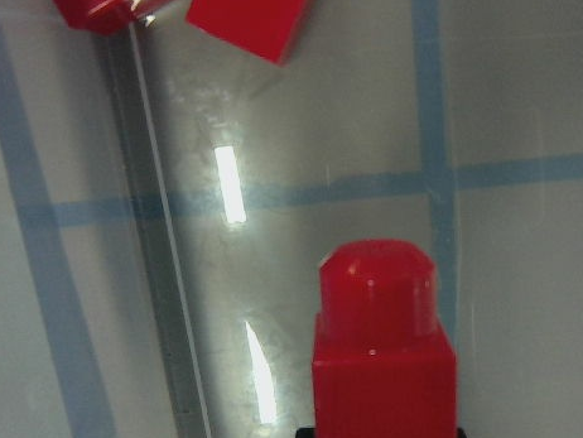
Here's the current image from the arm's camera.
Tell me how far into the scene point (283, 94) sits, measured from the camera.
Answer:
8.8 inches.
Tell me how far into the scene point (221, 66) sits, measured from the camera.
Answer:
8.8 inches.
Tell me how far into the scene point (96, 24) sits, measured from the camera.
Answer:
7.8 inches.
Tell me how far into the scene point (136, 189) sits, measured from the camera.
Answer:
9.2 inches.
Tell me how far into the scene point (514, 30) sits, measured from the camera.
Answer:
8.5 inches.
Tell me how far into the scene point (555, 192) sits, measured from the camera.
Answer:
9.0 inches.
